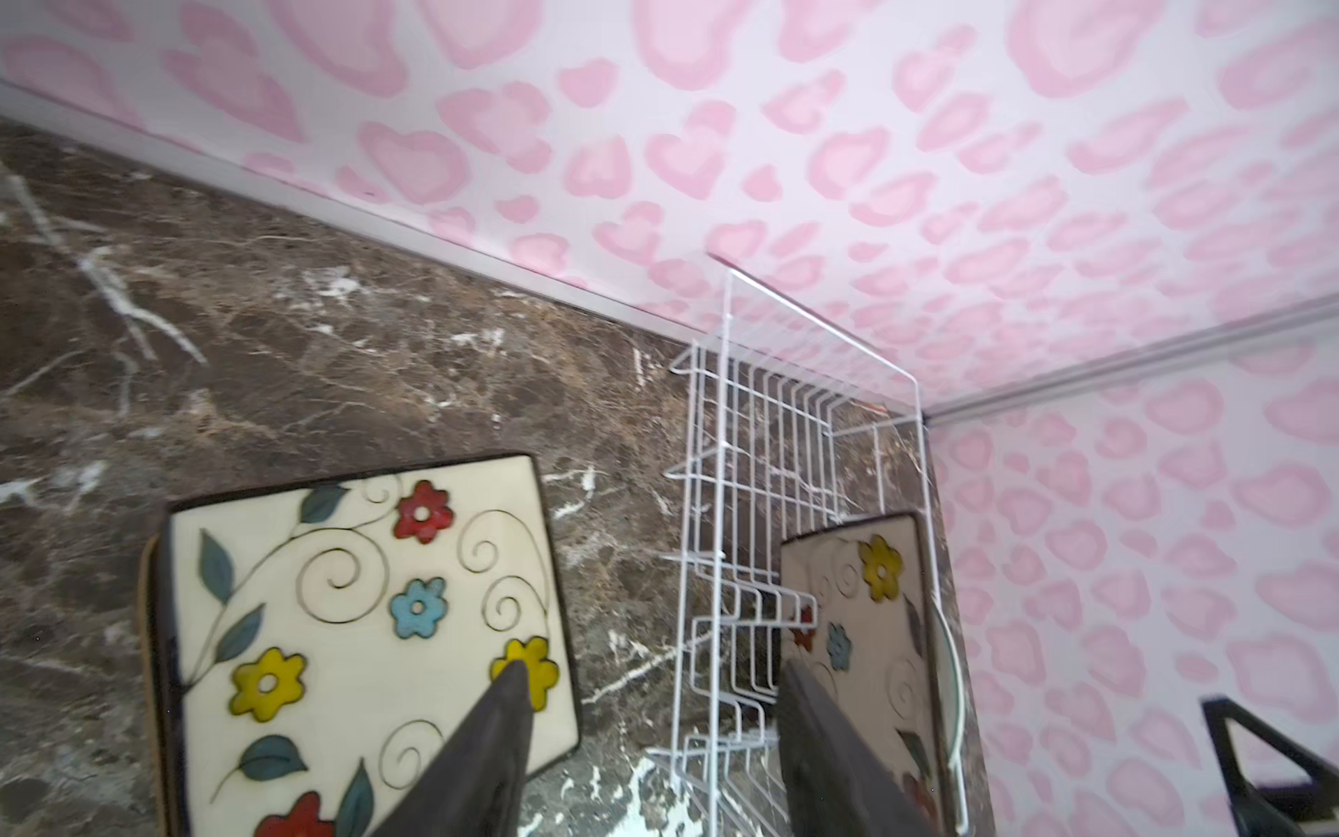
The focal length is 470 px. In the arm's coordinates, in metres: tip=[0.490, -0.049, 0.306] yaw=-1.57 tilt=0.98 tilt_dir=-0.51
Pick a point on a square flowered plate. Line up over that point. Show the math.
Square flowered plate: pixel (346, 602)
Going straight down, the gripper lands at: (410, 624)
Error right in the picture ≈ -0.037 m
Error up in the picture ≈ 0.013 m
Picture right, in the arm's axes = (cos(yaw), sin(yaw)) = (cos(-1.57), sin(-1.57)) = (0.001, -1.000)
Picture up, in the arm's axes = (-sin(yaw), cos(yaw)) = (1.000, 0.001)
Move = error right × picture right + error up × picture up = -0.037 × (0.001, -1.000) + 0.013 × (1.000, 0.001) = (0.013, 0.037) m
Target = tip + move = (0.490, -0.049) + (0.013, 0.037) = (0.503, -0.012) m
Distance to move = √(0.013² + 0.037²) = 0.039 m
Already lined up (within 0.02 m)? 0.039 ≥ 0.02, so no
